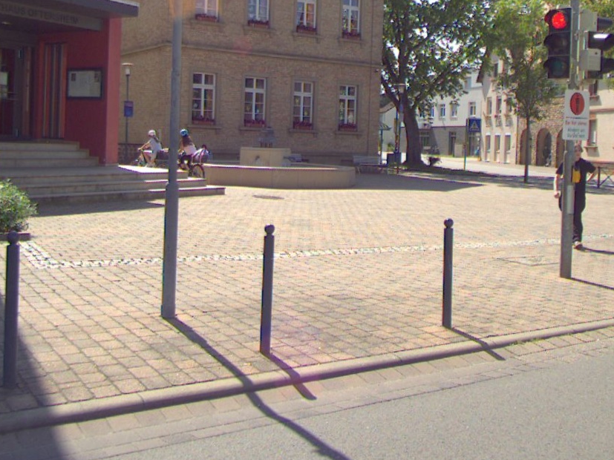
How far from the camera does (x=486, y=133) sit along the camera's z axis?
68.5 metres

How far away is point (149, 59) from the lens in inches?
1190

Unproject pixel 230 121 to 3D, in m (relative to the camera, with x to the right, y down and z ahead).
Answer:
(-3.31, -4.47, 30.97)

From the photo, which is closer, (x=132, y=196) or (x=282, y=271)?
(x=282, y=271)

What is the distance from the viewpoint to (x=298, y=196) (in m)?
16.7

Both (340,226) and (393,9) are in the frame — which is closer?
(340,226)

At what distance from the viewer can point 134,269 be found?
25.6 feet

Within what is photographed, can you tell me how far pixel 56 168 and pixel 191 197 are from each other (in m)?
2.78

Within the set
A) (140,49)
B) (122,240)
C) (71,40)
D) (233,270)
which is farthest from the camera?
(140,49)

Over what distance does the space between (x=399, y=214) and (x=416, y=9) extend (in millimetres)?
27248

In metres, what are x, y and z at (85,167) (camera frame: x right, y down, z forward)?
(-4.59, -1.25, 14.87)

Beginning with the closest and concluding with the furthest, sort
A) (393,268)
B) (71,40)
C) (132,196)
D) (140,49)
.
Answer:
(393,268) < (132,196) < (71,40) < (140,49)

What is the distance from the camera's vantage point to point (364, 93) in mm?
34873

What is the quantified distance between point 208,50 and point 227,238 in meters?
21.5

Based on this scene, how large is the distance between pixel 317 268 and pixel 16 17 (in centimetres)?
1320

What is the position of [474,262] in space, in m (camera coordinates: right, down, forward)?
(2.10, 0.38, 9.46)

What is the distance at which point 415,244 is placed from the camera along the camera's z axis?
10766 millimetres

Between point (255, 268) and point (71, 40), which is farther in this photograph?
point (71, 40)

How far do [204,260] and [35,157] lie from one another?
936 cm

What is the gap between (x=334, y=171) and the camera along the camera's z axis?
23.2 meters

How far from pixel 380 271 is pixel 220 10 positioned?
24.0 m

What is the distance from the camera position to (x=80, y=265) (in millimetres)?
7798

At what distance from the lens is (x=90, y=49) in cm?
1728
